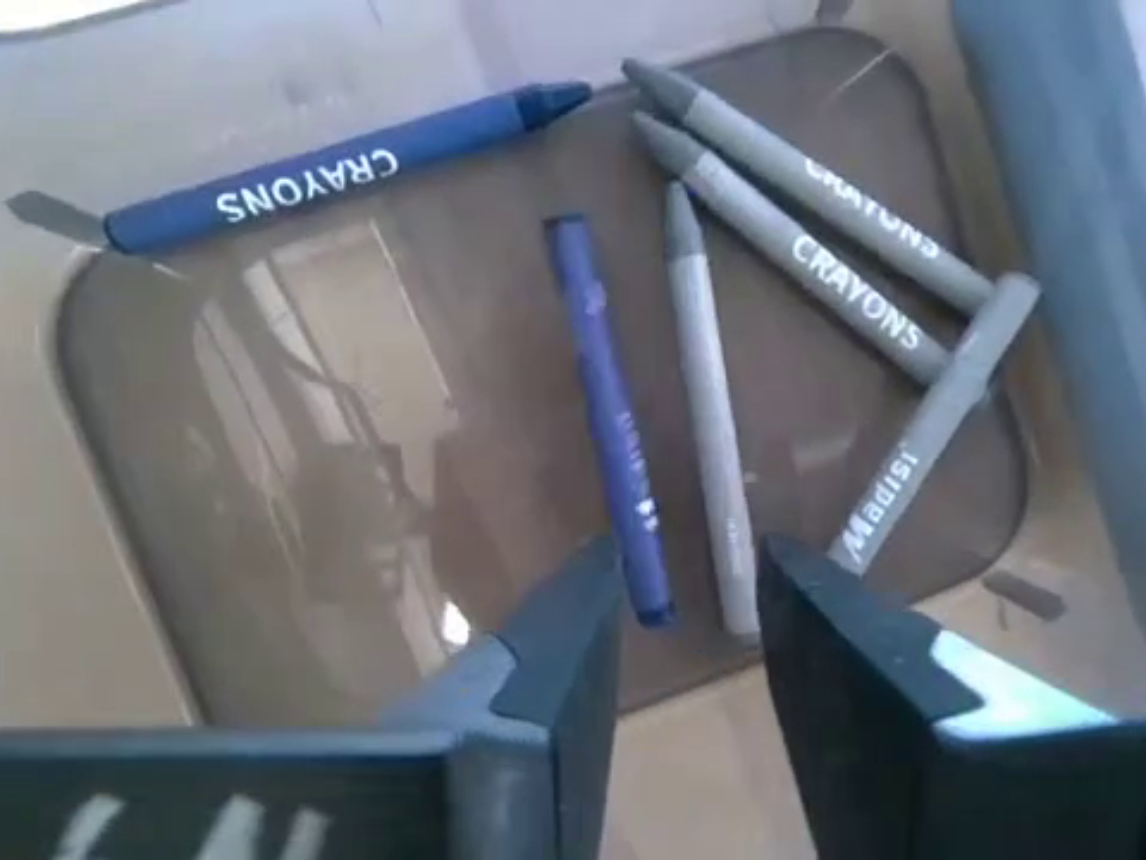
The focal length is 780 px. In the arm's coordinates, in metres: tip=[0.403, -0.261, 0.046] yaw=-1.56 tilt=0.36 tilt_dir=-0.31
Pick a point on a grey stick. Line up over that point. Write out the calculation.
Grey stick: at (731, 533)
Spot straight below the gripper: (653, 519)
Error right in the picture ≈ 0.013 m
Error up in the picture ≈ -0.002 m
Picture right, in the arm's axes = (cos(yaw), sin(yaw)) = (cos(-1.56), sin(-1.56)) = (0.011, -1.000)
Picture up, in the arm's axes = (-sin(yaw), cos(yaw)) = (1.000, 0.011)
Move = error right × picture right + error up × picture up = 0.013 × (0.011, -1.000) + (-0.002) × (1.000, 0.011) = (-0.002, -0.013) m
Target = tip + move = (0.403, -0.261) + (-0.002, -0.013) = (0.401, -0.274) m
Distance to move = √((-0.002)² + (-0.013)²) = 0.013 m
Lined up already (within 0.02 m)? 0.013 < 0.02, so yes
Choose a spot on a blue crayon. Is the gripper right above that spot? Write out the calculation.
Blue crayon: at (321, 175)
Spot straight below the gripper: (653, 519)
Error right in the picture ≈ -0.061 m
Error up in the picture ≈ 0.063 m
Picture right, in the arm's axes = (cos(yaw), sin(yaw)) = (cos(-1.56), sin(-1.56)) = (0.011, -1.000)
Picture up, in the arm's axes = (-sin(yaw), cos(yaw)) = (1.000, 0.011)
Move = error right × picture right + error up × picture up = -0.061 × (0.011, -1.000) + 0.063 × (1.000, 0.011) = (0.062, 0.062) m
Target = tip + move = (0.403, -0.261) + (0.062, 0.062) = (0.465, -0.199) m
Distance to move = √(0.062² + 0.062²) = 0.088 m
Lined up (within 0.02 m)? 0.088 ≥ 0.02, so no
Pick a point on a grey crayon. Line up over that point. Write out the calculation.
Grey crayon: at (741, 139)
Spot straight below the gripper: (653, 519)
Error right in the picture ≈ 0.015 m
Error up in the picture ≈ 0.072 m
Picture right, in the arm's axes = (cos(yaw), sin(yaw)) = (cos(-1.56), sin(-1.56)) = (0.011, -1.000)
Picture up, in the arm's axes = (-sin(yaw), cos(yaw)) = (1.000, 0.011)
Move = error right × picture right + error up × picture up = 0.015 × (0.011, -1.000) + 0.072 × (1.000, 0.011) = (0.072, -0.014) m
Target = tip + move = (0.403, -0.261) + (0.072, -0.014) = (0.475, -0.275) m
Distance to move = √(0.072² + (-0.014)²) = 0.073 m
Lined up already (within 0.02 m)? 0.073 ≥ 0.02, so no
